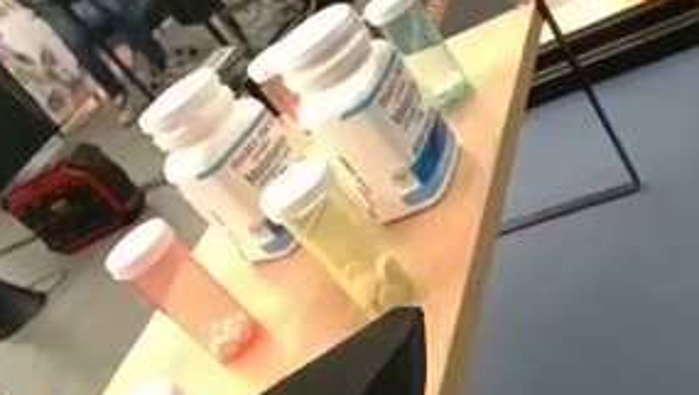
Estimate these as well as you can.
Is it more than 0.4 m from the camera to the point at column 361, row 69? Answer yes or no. no
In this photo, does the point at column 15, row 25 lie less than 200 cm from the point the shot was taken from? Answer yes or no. no
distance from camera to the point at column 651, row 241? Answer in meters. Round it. 0.46 m
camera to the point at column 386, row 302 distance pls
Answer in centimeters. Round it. 29 cm
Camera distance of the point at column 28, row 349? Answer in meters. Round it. 3.50 m
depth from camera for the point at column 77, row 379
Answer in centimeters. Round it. 301 cm
